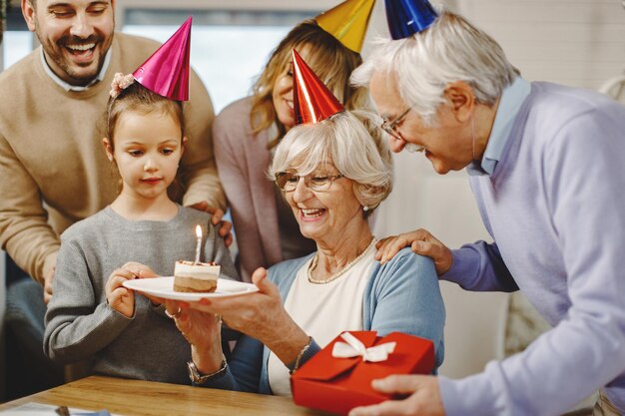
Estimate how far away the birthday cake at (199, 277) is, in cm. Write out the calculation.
Edge pixels: (173, 276), (219, 276)
Physical size: about 9.4 cm
Apparent size = 219 - 173 = 46 px
Focal length: about 660 px
Depth = focal length * physical size / apparent size = 660 * 9.4 / 46 = 134.9 cm
